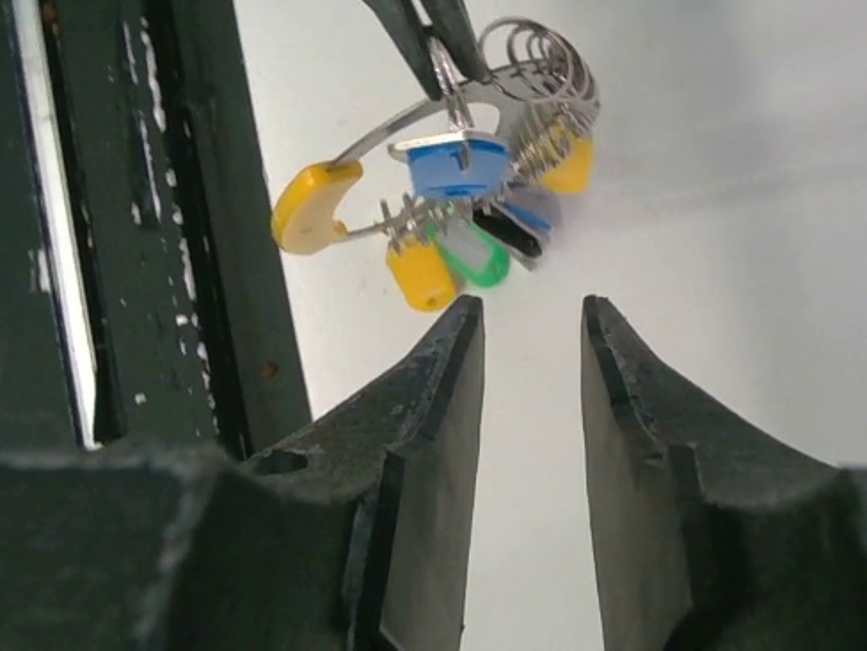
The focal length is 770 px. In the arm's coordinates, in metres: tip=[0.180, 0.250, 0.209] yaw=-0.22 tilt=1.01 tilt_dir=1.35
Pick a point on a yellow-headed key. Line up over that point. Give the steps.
Yellow-headed key: pixel (304, 228)
Spot straight below the gripper: (527, 313)
Error right in the image: about -0.058 m
Error up in the image: about 0.022 m
Image right, in the arm's axes = (cos(yaw), sin(yaw)) = (cos(-0.22), sin(-0.22)) = (0.976, -0.218)
Image up, in the arm's axes = (-sin(yaw), cos(yaw)) = (0.218, 0.976)
Move = error right * image right + error up * image up = -0.058 * (0.976, -0.218) + 0.022 * (0.218, 0.976) = (-0.052, 0.034) m
Target = tip + move = (0.180, 0.250) + (-0.052, 0.034) = (0.128, 0.284) m
Distance to move = sqrt((-0.052)^2 + 0.034^2) = 0.062 m
Lined up to begin with (within 0.02 m)? 0.062 >= 0.02, so no
